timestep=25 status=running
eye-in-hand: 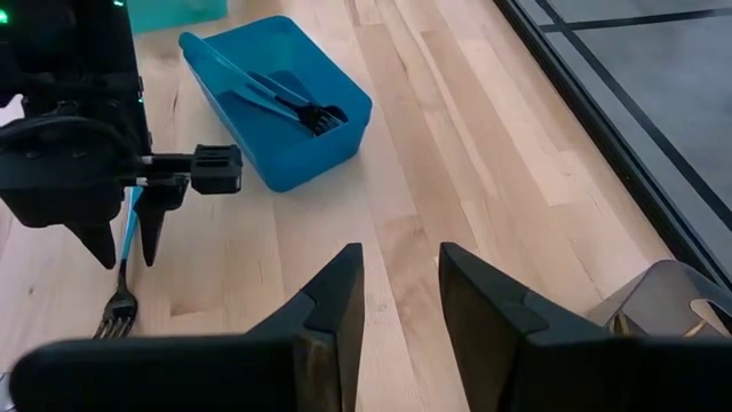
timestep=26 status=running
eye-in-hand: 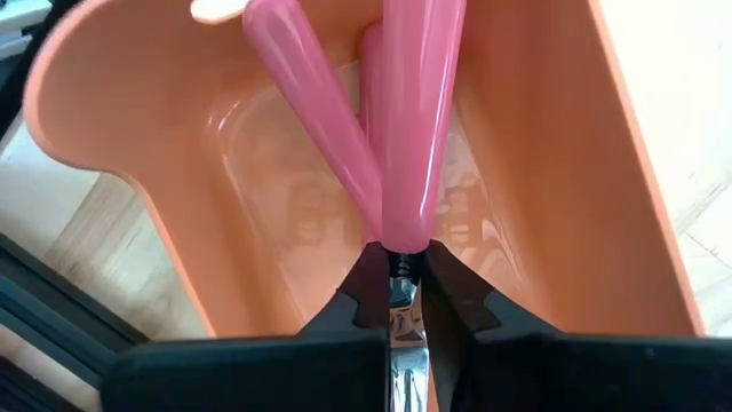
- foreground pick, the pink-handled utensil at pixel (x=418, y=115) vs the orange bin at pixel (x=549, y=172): The pink-handled utensil.
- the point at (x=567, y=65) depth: 0.103 meters.
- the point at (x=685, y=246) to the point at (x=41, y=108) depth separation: 0.082 meters.
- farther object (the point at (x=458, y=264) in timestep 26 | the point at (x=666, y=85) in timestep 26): The point at (x=666, y=85) in timestep 26.
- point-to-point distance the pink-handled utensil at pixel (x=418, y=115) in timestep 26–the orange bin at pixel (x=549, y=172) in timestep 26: 0.068 meters.
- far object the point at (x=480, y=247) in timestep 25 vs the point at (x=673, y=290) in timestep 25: The point at (x=480, y=247) in timestep 25.
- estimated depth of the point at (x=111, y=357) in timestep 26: 0.172 meters.
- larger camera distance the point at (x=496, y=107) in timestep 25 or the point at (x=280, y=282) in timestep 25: The point at (x=496, y=107) in timestep 25.
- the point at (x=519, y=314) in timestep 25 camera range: 0.065 meters.
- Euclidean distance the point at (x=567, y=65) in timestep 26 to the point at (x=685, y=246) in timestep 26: 0.132 meters.
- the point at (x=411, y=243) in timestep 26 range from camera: 0.098 meters.
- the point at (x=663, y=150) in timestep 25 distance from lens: 1.626 meters.
